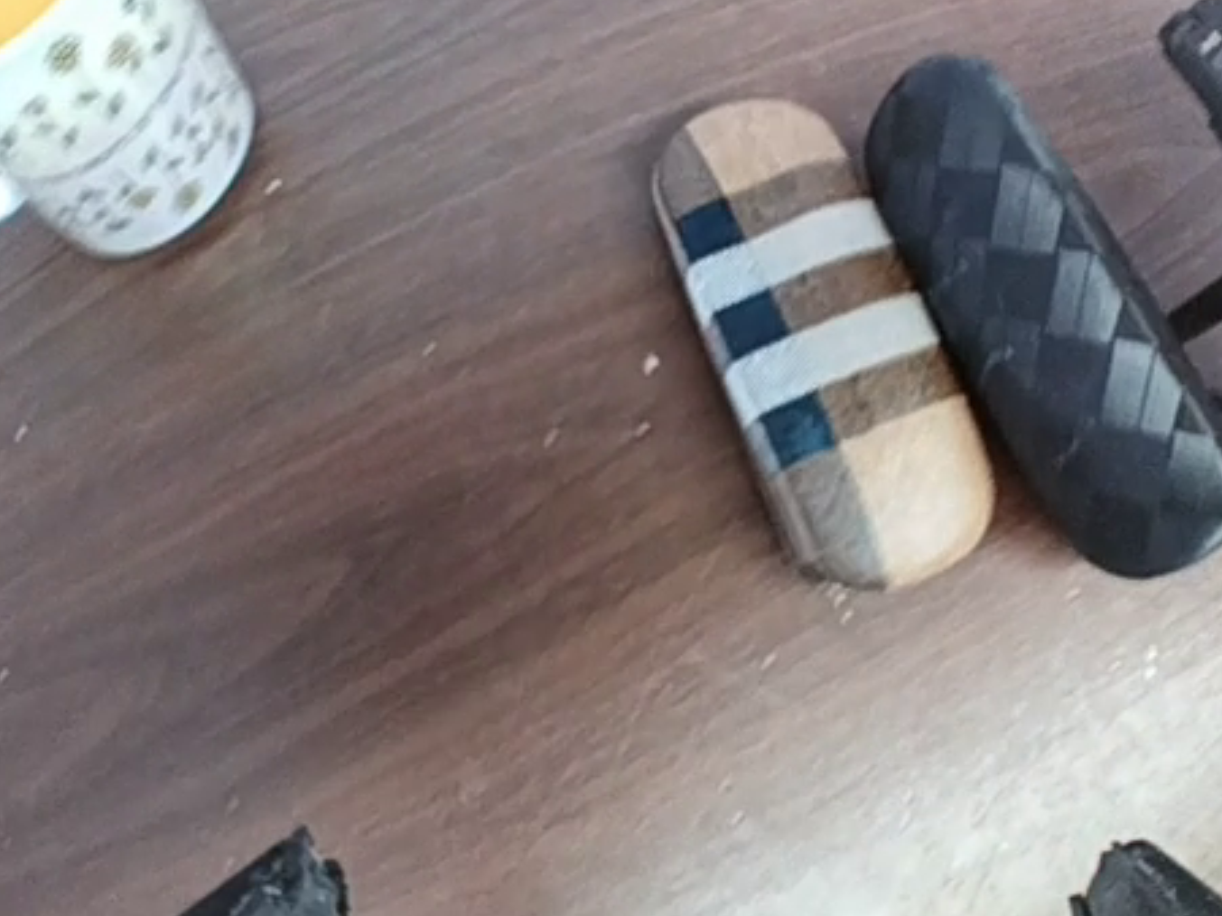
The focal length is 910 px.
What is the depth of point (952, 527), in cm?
24.8
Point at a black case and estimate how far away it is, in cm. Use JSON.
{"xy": [1058, 340], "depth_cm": 23.2}
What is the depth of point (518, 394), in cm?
28.3
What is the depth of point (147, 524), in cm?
26.3
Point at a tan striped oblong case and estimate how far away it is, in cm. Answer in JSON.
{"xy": [860, 432], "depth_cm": 24.6}
